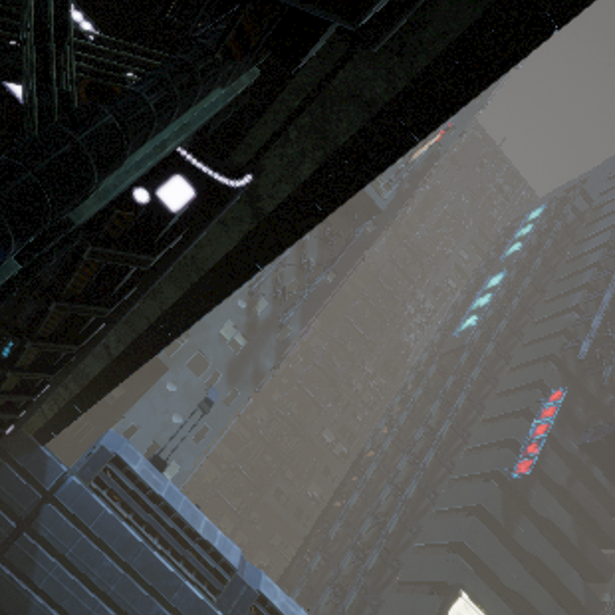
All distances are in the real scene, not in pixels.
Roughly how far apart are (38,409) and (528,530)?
37.4 meters

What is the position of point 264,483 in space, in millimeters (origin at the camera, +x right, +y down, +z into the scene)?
(-4421, 17828, 61905)

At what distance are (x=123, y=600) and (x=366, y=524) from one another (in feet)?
99.2

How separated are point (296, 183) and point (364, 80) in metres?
1.23

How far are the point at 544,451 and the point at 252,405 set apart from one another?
2980 cm

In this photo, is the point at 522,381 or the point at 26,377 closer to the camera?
the point at 26,377

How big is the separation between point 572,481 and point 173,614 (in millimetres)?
37712

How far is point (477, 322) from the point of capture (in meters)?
58.5

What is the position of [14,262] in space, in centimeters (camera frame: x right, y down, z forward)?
(-192, -28, 399)

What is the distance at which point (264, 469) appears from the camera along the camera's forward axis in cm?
6352

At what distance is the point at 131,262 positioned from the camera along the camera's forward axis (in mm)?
5986

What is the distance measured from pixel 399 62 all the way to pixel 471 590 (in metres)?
38.2

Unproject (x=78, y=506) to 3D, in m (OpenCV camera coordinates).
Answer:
(-5.98, 5.22, 15.30)

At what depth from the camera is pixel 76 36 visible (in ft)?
18.8

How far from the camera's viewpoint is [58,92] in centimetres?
369

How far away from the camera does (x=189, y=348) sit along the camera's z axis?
35448 millimetres

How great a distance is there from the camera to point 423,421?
49.8 m

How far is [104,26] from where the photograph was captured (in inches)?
259

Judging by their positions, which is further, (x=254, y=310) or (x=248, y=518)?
(x=248, y=518)

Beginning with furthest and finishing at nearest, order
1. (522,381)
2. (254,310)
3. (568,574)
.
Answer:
(522,381) > (568,574) > (254,310)

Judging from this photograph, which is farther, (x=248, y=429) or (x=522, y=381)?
(x=248, y=429)

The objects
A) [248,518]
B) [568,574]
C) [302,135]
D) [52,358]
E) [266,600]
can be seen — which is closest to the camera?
[302,135]

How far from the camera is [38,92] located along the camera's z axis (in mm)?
3614
